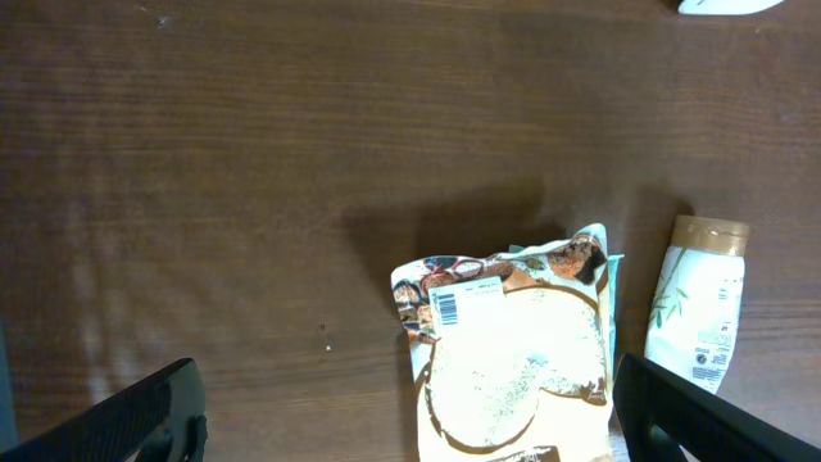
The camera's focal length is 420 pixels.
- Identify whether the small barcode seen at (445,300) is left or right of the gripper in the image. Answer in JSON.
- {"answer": "right"}
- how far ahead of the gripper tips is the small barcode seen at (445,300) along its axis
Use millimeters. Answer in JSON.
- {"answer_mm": 159}
